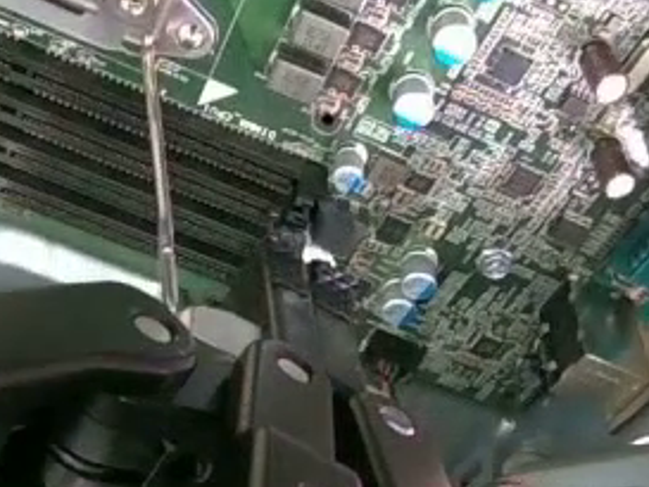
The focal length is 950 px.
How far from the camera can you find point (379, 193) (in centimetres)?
21.1

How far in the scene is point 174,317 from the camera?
11.5cm

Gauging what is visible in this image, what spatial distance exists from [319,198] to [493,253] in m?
0.044

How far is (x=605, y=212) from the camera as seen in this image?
0.212 m

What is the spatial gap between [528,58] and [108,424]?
0.122m

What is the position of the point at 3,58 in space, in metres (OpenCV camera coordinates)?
(-0.066, -0.038, 0.193)

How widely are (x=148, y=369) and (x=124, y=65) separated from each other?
0.348 ft

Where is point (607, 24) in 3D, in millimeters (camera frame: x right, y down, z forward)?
(51, -39, 187)

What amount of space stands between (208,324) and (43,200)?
0.330 ft

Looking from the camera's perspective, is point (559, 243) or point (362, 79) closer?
point (362, 79)

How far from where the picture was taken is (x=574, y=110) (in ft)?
0.645

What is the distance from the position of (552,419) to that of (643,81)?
0.272 feet

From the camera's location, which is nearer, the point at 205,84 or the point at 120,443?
the point at 120,443

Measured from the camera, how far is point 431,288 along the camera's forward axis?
216mm

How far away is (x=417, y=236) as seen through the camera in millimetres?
218

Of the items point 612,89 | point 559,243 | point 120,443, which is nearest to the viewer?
point 120,443

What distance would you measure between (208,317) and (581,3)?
99mm

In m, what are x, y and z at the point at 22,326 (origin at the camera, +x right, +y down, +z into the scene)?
(-0.032, 0.009, 0.096)

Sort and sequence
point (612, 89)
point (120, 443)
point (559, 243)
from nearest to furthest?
point (120, 443)
point (612, 89)
point (559, 243)

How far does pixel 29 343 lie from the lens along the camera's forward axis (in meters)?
0.094

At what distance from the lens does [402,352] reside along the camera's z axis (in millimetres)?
238

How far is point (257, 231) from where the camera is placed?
8.43 inches
